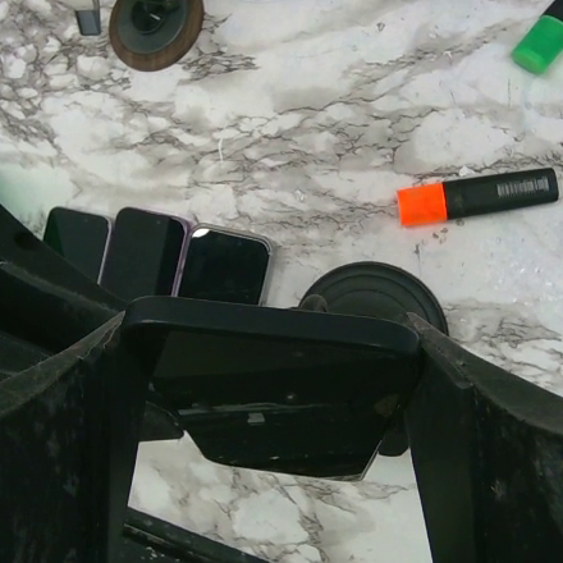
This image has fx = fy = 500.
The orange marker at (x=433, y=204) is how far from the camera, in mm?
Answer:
348 mm
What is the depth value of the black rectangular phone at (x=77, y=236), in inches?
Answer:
17.2 in
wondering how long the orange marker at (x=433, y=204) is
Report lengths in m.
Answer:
0.105 m
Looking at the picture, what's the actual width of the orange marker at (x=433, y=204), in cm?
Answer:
2.6 cm
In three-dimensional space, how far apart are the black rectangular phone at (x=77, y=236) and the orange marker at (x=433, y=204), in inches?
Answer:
11.8 in
